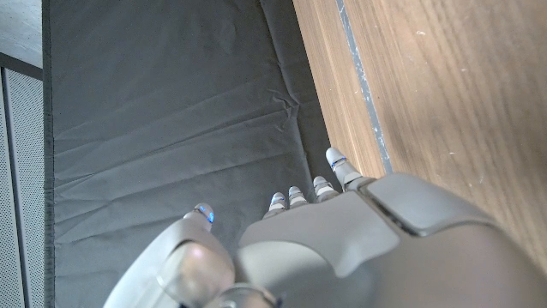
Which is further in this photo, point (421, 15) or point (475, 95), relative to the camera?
point (421, 15)

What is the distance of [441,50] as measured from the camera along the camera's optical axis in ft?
0.430

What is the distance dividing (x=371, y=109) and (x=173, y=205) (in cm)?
50.2

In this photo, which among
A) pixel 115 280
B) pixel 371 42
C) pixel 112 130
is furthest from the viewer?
pixel 112 130

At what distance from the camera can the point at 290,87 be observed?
0.524m

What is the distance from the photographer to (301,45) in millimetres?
539

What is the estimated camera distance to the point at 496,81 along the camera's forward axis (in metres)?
0.104

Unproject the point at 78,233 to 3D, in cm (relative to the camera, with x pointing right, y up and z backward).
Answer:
(-55.5, -20.9, -52.5)

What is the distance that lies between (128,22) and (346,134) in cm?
74.2

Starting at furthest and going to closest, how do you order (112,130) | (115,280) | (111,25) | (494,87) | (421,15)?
(111,25) → (112,130) → (115,280) → (421,15) → (494,87)

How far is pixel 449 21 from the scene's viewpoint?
12.1 centimetres

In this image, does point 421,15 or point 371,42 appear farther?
point 371,42

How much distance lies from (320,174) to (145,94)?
0.549 metres

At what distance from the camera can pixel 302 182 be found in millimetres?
479

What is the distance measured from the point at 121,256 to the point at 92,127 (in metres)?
0.366

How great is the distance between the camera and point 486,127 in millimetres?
114

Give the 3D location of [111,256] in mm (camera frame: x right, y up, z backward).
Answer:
(-439, -257, -502)

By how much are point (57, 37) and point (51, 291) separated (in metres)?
0.732

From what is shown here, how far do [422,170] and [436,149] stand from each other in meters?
0.029

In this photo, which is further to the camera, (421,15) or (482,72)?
(421,15)

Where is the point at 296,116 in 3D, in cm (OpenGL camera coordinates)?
(6.0, 9.2, -50.9)

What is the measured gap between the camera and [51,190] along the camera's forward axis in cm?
55.5

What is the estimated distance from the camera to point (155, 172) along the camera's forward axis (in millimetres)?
523
